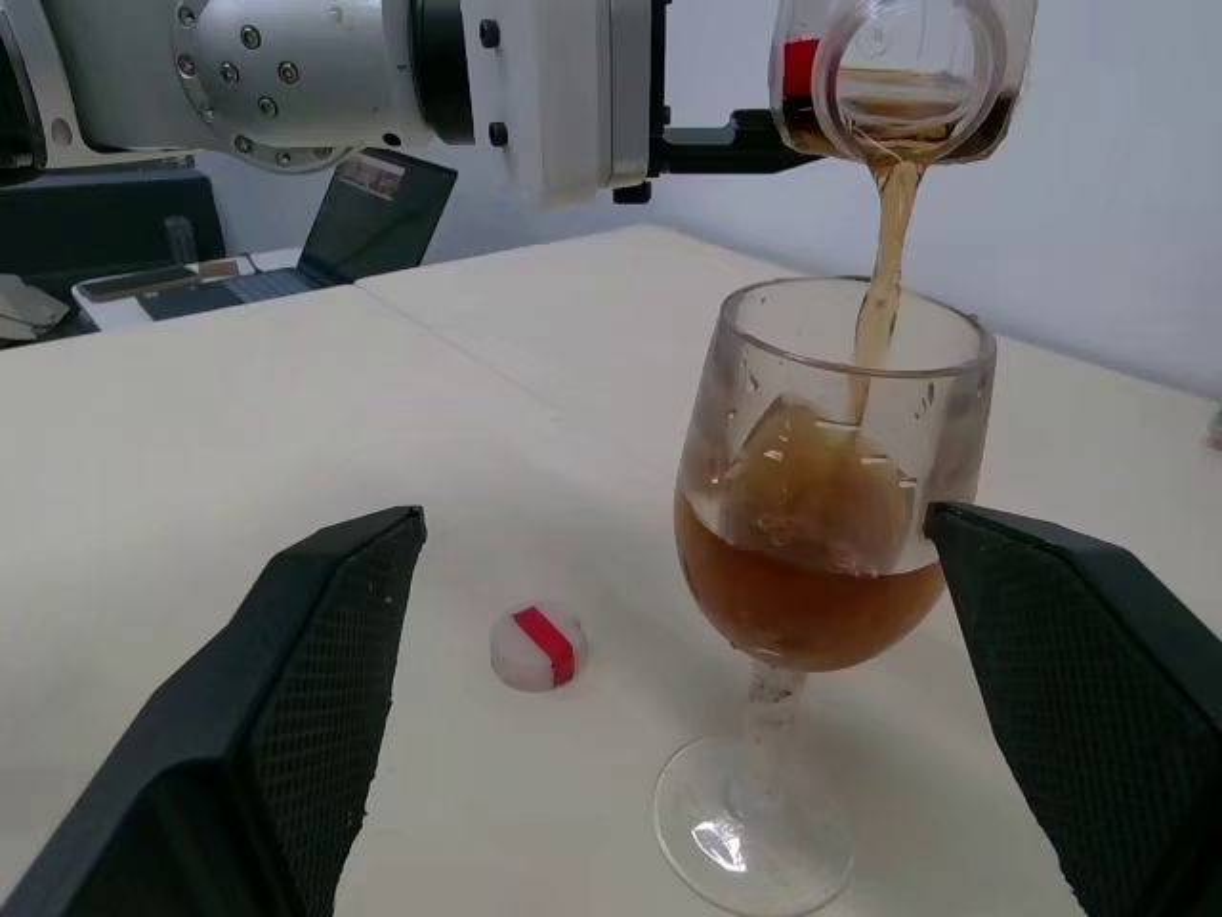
- Which of the bottle seen at (842,104) and the white cap seen at (537,644) is the camera farther from?
- The white cap
- how wide the white cap seen at (537,644) is, in centimetres?
- 3.9 centimetres
